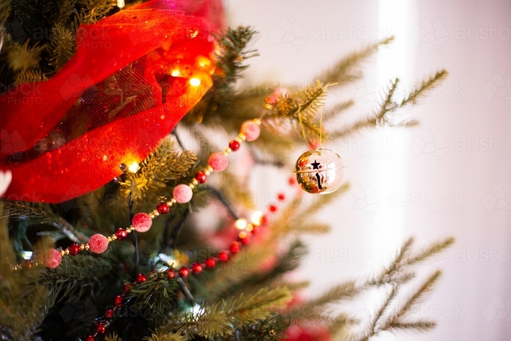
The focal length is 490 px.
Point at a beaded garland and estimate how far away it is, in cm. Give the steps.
Pixel: (164, 206)
Edge pixels: (49, 267), (259, 132)
Size in the image = √((259 − 49)² + (267 − 132)²) = 250 px
True size ≈ 19.6 cm
Distance = focal length × true size ÷ size in the image = 490 × 19.6 ÷ 250 = 38.4 cm
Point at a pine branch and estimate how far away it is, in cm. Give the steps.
Pixel: (391, 106)
Edge pixels: (332, 137), (446, 73)
Size in the image = √((446 − 332)² + (137 − 73)²) = 131 px
True size ≈ 11.3 cm
Distance = focal length × true size ÷ size in the image = 490 × 11.3 ÷ 131 = 42.3 cm
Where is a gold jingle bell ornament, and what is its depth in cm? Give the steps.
Pixel: (319, 171)
Edge pixels: (295, 172), (343, 169)
Size in the image = √((343 − 295)² + (172 − 169)²) = 48 px
True size ≈ 4.1 cm
Distance = focal length × true size ÷ size in the image = 490 × 4.1 ÷ 48 = 41.9 cm
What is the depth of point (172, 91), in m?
0.380
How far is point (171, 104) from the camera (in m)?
0.368
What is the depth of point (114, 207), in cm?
41.7
